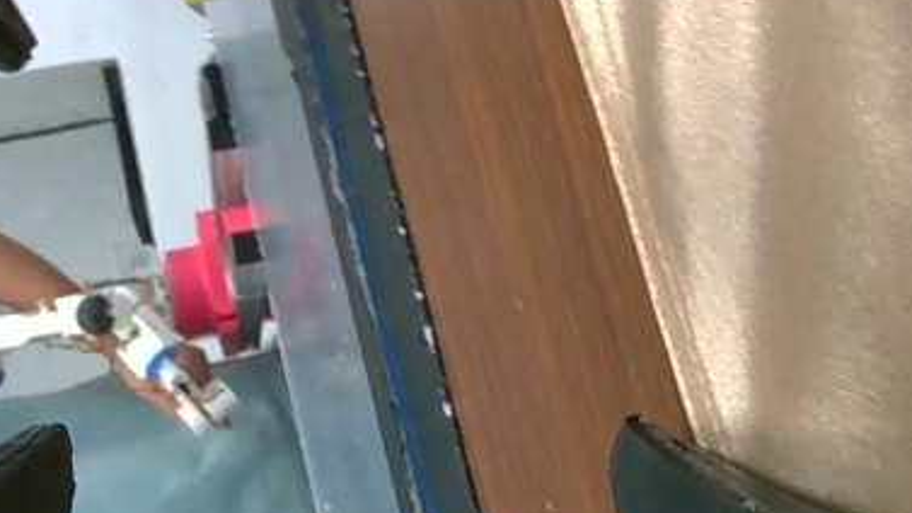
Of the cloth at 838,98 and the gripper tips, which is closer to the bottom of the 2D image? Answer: The gripper tips
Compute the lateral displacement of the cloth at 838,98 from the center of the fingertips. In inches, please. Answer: Right: 2.0 inches
